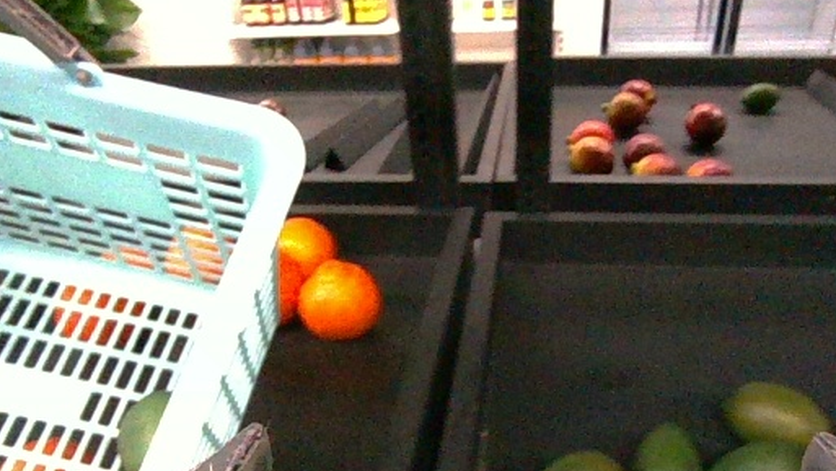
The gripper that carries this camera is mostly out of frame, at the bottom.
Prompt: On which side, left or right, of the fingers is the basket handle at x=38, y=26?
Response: Going by the photo, left.

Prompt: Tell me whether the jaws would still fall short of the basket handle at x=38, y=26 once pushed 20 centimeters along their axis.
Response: yep

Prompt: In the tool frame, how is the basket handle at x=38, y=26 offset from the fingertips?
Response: Move the gripper 22.2 centimeters left, 3.2 centimeters up and 25.8 centimeters forward.

